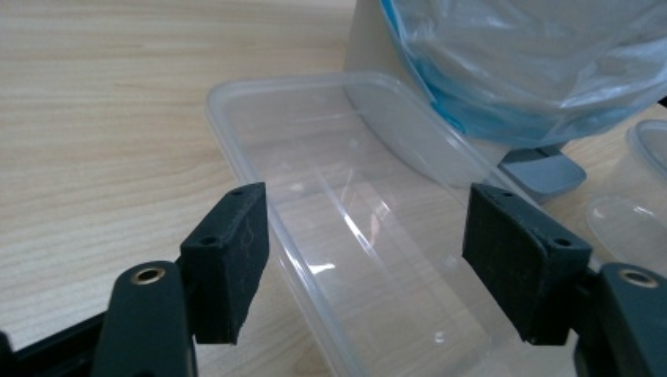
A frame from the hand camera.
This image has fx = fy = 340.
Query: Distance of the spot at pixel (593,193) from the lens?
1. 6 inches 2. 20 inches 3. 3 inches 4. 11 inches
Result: 4
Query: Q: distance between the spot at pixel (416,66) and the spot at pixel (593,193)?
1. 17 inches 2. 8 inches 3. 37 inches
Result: 2
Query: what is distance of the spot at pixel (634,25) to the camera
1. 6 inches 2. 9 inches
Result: 1
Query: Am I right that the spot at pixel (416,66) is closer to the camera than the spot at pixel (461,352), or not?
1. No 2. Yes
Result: 1
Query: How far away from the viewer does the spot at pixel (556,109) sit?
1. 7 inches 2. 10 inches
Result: 1
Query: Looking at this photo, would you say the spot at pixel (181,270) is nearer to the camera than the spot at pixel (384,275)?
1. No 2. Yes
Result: 2
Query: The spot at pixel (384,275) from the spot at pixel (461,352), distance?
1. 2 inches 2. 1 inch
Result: 1
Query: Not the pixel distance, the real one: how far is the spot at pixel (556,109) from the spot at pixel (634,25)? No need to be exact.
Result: 2 inches
